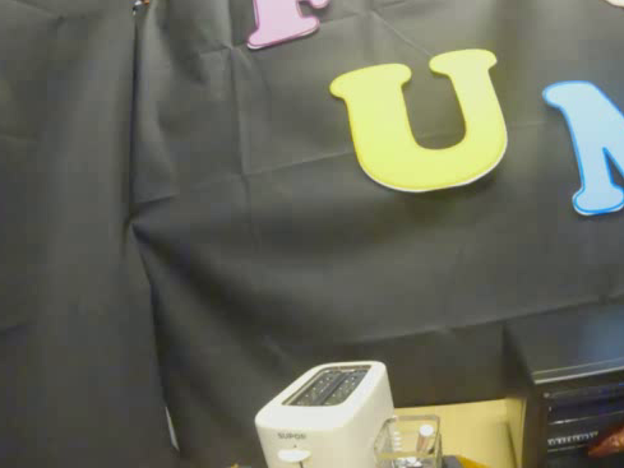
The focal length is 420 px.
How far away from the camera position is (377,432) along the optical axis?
45.6cm

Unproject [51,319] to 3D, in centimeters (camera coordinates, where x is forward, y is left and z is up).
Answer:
(62.4, 48.1, -16.1)

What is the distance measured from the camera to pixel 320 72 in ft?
2.87

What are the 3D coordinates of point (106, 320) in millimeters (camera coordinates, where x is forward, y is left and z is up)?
(719, 410, -183)

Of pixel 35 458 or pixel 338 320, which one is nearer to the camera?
pixel 35 458

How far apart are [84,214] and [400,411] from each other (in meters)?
0.79

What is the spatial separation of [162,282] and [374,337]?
1.590ft

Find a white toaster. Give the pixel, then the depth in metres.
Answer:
(324,438), 0.397 metres

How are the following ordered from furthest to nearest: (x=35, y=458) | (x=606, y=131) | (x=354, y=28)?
(x=354, y=28) → (x=606, y=131) → (x=35, y=458)

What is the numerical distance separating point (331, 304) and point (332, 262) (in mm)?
95

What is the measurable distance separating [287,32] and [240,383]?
0.98m

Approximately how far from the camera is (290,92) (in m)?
0.89

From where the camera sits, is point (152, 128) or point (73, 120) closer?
point (73, 120)

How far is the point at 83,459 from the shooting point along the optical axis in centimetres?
55.7

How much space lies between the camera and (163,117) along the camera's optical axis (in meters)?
0.97

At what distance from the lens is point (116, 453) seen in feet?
2.03

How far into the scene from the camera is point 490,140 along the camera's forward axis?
73.1cm

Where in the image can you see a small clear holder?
(406, 462)

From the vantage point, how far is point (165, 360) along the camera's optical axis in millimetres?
858
